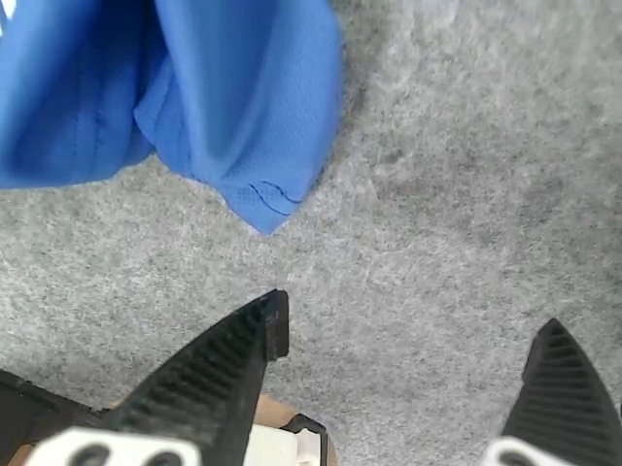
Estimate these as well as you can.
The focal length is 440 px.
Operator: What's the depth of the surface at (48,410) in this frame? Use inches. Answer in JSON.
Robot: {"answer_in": 8.6}
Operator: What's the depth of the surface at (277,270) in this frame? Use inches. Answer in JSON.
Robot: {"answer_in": 7.4}
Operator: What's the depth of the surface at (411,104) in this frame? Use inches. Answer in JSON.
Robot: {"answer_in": 6.2}
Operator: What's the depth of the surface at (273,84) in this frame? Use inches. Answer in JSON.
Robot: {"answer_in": 4.7}
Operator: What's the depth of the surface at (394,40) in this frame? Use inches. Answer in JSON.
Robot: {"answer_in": 5.8}
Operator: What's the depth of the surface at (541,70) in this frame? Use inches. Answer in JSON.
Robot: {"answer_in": 6.0}
